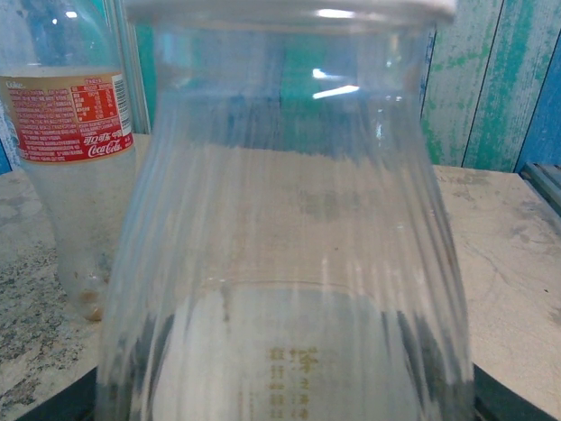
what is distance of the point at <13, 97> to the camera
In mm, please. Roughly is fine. 174 millimeters
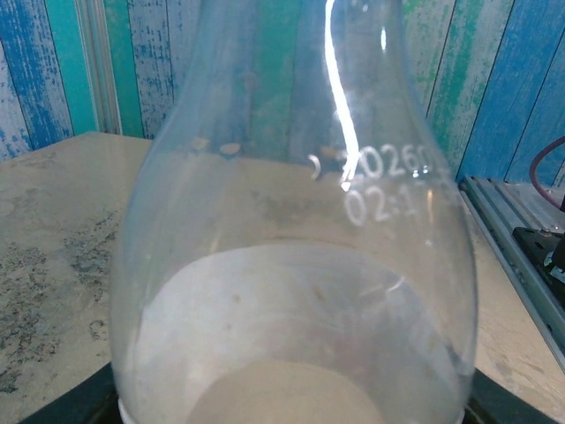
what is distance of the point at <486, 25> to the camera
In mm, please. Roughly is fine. 528 millimeters
